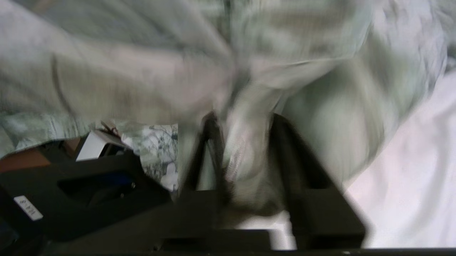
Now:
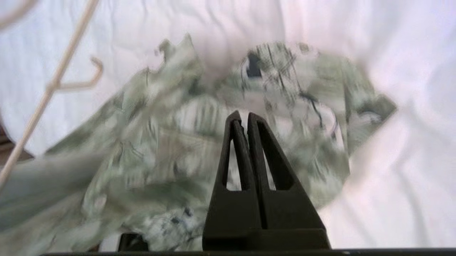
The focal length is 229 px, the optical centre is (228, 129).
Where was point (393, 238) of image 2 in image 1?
[402, 194]
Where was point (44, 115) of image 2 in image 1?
out of view
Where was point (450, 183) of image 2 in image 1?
out of view
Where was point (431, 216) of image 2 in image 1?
[449, 178]
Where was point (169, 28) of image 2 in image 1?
out of view
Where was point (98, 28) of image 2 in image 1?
out of view
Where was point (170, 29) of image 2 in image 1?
out of view
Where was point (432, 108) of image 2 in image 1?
out of view
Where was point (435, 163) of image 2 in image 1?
out of view
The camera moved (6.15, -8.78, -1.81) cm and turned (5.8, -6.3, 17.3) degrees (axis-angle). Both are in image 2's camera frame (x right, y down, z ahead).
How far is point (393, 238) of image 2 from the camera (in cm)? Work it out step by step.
In image 1: (402, 194)
Lens distortion: small
Corrected for the turn = (402, 194) rotated by (-5.8, 6.3, -17.3) degrees = (468, 161)
Shift in y = 161 - 238 = -77 px
Pixels from centre = 161 - 129 = 32 px
Depth = (focal length * move down - pixels from centre * move ahead) / shift = (229 * (-8.78) - 32 * (-1.81)) / (-77) = (-2010.62 - (-57.92)) / (-77) = -1952.7 / (-77) = 25.4 cm
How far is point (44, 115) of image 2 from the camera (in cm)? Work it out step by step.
In image 1: out of view, so can't triangulate
Estimated depth ~ 63.0 cm
